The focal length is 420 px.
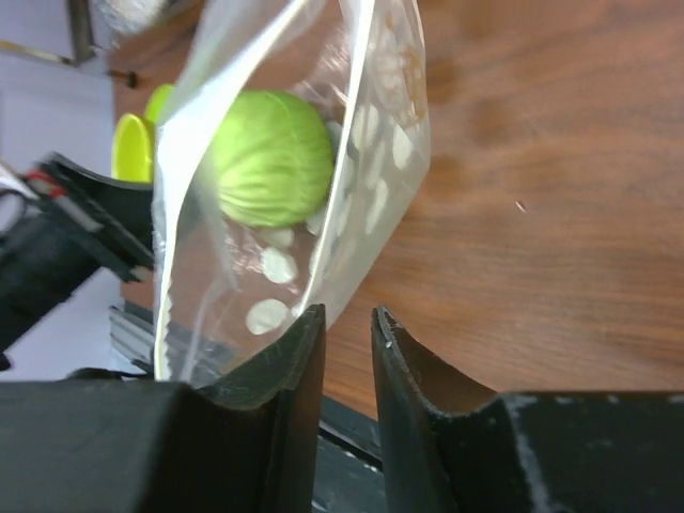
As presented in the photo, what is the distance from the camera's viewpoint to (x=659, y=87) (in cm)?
18.1

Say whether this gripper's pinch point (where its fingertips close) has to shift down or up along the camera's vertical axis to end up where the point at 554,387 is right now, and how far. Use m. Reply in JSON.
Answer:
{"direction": "down", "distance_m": 0.048}

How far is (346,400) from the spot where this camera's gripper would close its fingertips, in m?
0.206

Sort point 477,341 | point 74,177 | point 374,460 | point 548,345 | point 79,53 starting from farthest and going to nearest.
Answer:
point 79,53 > point 374,460 > point 74,177 > point 477,341 > point 548,345

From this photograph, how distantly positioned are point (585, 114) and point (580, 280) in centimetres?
8.1

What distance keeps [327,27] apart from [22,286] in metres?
0.277

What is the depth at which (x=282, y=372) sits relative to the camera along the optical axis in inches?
3.41

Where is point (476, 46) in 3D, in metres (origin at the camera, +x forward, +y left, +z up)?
(0.238, -0.072, 0.124)

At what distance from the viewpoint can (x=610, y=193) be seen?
0.646ft

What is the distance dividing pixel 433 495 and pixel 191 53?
1.683ft

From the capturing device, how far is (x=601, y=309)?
0.668ft

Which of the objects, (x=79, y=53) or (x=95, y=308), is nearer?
(x=79, y=53)

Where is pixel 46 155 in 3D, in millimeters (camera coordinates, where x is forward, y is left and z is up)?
(622, 456, 161)

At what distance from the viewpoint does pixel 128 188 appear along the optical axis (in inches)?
11.90

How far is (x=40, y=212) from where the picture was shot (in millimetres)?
271

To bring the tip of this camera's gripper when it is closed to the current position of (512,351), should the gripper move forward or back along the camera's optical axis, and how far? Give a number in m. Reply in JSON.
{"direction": "forward", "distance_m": 0.087}

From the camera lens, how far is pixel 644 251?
189 millimetres

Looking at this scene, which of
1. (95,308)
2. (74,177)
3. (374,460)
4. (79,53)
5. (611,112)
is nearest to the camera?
(611,112)

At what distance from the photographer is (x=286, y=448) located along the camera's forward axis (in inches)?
2.94

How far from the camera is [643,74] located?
185mm

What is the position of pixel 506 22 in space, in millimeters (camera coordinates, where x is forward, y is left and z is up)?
(224, -84, 130)

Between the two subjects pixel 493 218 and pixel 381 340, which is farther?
pixel 493 218

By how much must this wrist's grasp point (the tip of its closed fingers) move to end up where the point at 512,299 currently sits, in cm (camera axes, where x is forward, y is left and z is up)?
(8.5, -9.2, -0.2)

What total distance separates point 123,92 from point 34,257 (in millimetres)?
457

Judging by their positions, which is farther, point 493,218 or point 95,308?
point 95,308

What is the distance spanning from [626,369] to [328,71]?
0.891ft

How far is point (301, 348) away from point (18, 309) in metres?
0.266
